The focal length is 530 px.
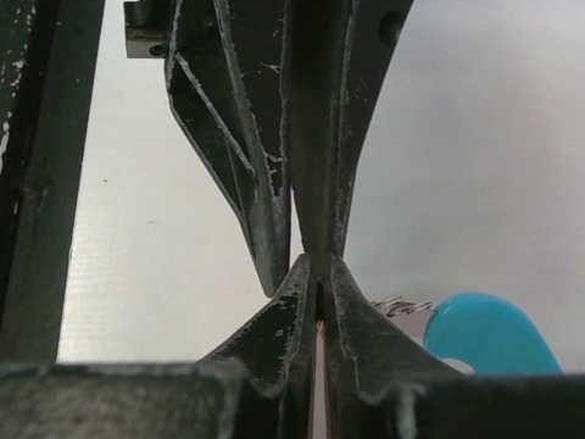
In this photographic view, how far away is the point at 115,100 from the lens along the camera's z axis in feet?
1.03

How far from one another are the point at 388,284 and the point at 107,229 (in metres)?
0.15

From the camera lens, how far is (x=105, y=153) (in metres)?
0.30

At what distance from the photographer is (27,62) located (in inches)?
12.62

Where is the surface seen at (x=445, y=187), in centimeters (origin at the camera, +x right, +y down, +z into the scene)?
(9.3, -2.0, 31.1)

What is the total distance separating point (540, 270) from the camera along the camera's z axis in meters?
0.29

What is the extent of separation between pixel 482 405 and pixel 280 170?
0.11 m

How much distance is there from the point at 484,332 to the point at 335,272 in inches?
2.92

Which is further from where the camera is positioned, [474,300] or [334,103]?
[474,300]

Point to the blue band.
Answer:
(482,334)

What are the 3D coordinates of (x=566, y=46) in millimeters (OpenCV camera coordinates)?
(202, -127, 370)

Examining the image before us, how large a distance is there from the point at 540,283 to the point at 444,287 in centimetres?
5.8

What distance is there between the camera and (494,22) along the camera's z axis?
14.66 inches

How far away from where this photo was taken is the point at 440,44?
0.36 metres

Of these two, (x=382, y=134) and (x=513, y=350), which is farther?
(x=382, y=134)

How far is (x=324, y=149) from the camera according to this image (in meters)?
0.15

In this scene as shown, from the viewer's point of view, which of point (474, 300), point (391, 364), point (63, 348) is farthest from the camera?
point (63, 348)

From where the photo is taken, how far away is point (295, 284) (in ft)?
0.40
